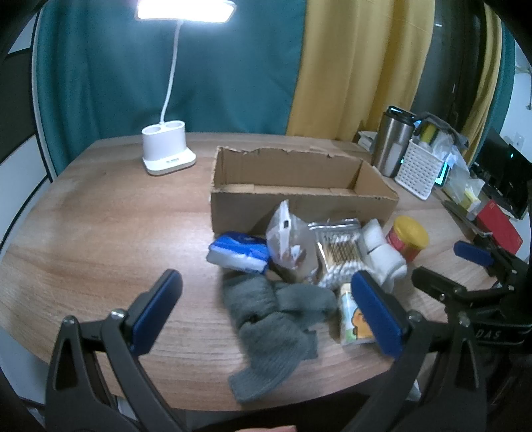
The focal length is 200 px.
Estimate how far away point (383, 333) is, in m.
0.066
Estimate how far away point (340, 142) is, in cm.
58.5
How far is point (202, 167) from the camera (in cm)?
37.1
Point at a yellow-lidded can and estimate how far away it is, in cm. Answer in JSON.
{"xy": [407, 236], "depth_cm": 20.2}
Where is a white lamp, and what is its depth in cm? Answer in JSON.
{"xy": [167, 153], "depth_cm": 35.8}
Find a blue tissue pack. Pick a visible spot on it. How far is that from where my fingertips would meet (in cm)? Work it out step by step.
Where the fingertips would meet: pixel (264, 267), depth ~ 13.1 cm
Blue tissue pack: pixel (237, 251), depth ~ 17.9 cm
Ahead = object depth - fingertip depth = 17.9 - 13.1 = 4.8 cm
Right of the fingertips ~ -2.4 cm
Down from the fingertips ~ -0.2 cm
Straight-line distance = sqrt(ahead**2 + right**2 + down**2) = sqrt(4.8**2 + (-2.4)**2 + (-0.2)**2) = 5.4 cm
